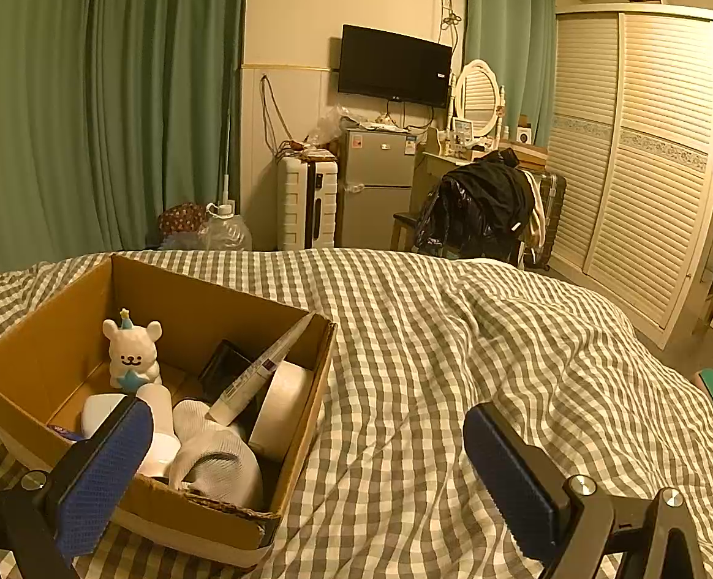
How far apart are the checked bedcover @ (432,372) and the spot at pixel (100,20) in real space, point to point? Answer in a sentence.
The segment joining the checked bedcover @ (432,372) and the spot at pixel (100,20) has a length of 2.42 m.
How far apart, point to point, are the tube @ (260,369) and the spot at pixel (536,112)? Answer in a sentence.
The distance separating the tube @ (260,369) and the spot at pixel (536,112) is roughly 3.01 m.
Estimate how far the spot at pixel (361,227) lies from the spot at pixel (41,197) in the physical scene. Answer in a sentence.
Going straight from the spot at pixel (41,197) to the spot at pixel (361,227) covers 1.65 m.
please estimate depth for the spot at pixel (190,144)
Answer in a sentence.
Relative to the camera, the spot at pixel (190,144) sits at a depth of 2.06 m.
